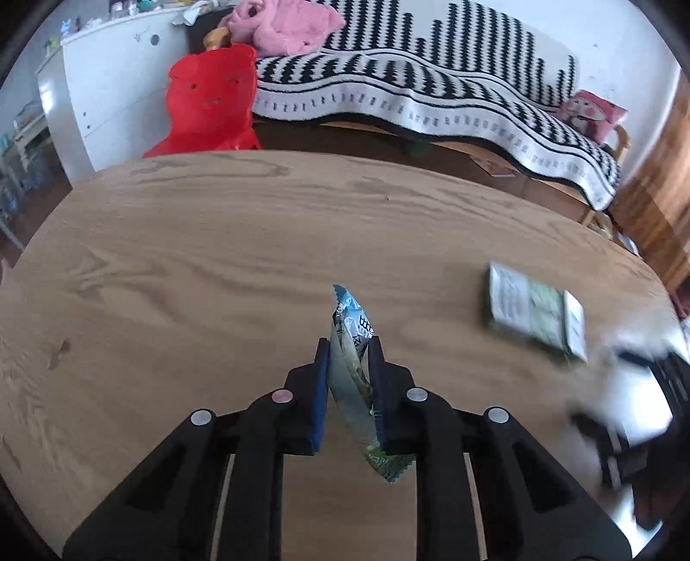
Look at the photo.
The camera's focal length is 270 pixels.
> Depth estimate for the spot at (295, 117), please.
A: 72cm
B: 133cm
A: 72cm
> How far back from the lens is the spot at (537, 156)?
A: 63cm
B: 102cm
A: 63cm
> how far is the spot at (440, 140) from the spot at (537, 156) in real life
A: 35cm
B: 19cm
A: 35cm
> Could you estimate how far the spot at (386, 460) is from the camera?
A: 8cm
B: 4cm
A: 8cm
> Camera-wise, the spot at (278, 186) or the spot at (553, 161), which is closer?
A: the spot at (553, 161)
B: the spot at (278, 186)
B: the spot at (278, 186)
